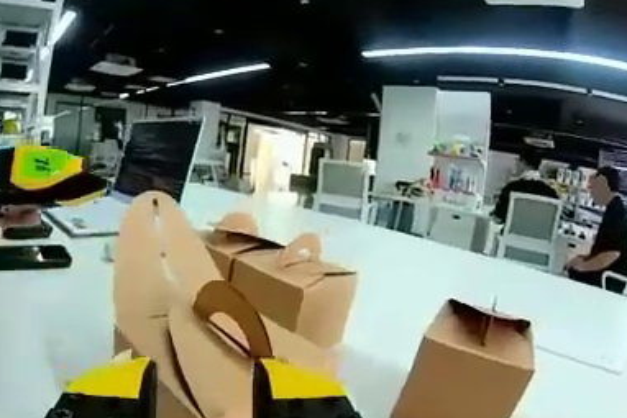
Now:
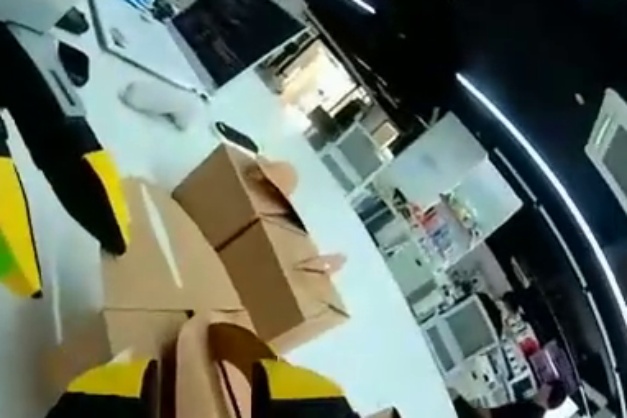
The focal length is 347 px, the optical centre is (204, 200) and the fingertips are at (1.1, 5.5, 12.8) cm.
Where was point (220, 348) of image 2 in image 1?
[210, 304]
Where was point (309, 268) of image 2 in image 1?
[292, 262]
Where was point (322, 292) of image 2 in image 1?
[312, 269]
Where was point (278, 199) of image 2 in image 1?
[246, 239]
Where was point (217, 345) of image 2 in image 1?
[206, 303]
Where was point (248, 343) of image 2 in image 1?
[239, 301]
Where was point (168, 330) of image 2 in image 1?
[170, 324]
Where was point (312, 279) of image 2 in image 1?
[300, 267]
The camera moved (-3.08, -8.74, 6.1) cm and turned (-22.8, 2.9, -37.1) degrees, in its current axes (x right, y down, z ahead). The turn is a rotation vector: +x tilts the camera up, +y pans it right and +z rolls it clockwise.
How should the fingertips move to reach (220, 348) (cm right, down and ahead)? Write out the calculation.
Match in image 1: (210, 304)
Lens distortion: small
Corrected for the turn = (210, 304) rotated by (22.8, -2.9, 37.1) degrees = (174, 150)
Parallax in y = 150 − 348 = -198 px
Pixels from centre = 150 − 200 = -50 px
Depth = (focal length × move down − pixels from centre × move ahead) ÷ parallax = (347 × (-8.74) − (-50) × 6.1) ÷ (-198) = (-3032.78 − (-305)) ÷ (-198) = -2727.78 ÷ (-198) = 13.8 cm
Right of the camera ≈ 0.7 cm
Down from the camera ≈ 6.3 cm
From the fingertips = (right, down, depth) − fingertips = (0.7, 6.3, 13.8) − (1.1, 5.5, 12.8) = (-0.4, 0.8, 1.0) cm
Between the fingers? maybe
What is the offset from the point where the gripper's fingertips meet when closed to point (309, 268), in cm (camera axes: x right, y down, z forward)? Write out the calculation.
Match in image 1: (292, 262)
Lens distortion: small
Corrected for the turn = (292, 262) rotated by (22.8, -2.9, 37.1) degrees = (262, 166)
Parallax in y = 166 − 268 = -102 px
Pixels from centre = 166 − 200 = -34 px
Depth = (focal length × move down − pixels from centre × move ahead) ÷ parallax = (347 × (-8.74) − (-34) × 6.1) ÷ (-102) = (-3032.78 − (-207.4)) ÷ (-102) = -2825.38 ÷ (-102) = 27.7 cm
Right of the camera ≈ 8.8 cm
Down from the camera ≈ 5.7 cm
From the fingertips = (right, down, depth) − fingertips = (8.8, 5.7, 27.7) − (1.1, 5.5, 12.8) = (7.7, 0.2, 14.9) cm
Between the fingers? no
